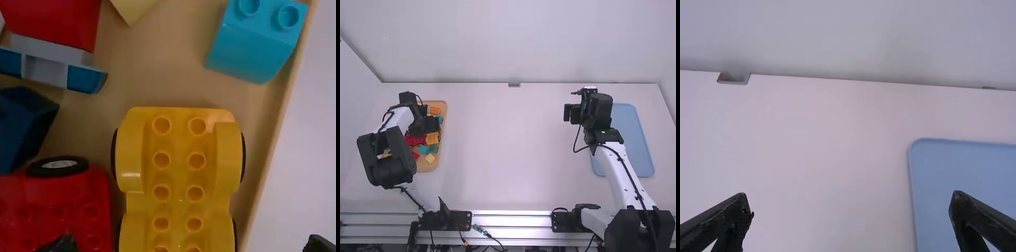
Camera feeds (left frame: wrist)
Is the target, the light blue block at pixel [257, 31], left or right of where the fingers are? It's right for the light blue block at pixel [257, 31].
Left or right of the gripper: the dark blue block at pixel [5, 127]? Left for the dark blue block at pixel [5, 127].
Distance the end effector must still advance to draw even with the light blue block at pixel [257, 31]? Around 4.8 centimeters forward.
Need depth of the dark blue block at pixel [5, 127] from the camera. 10.9 centimeters.
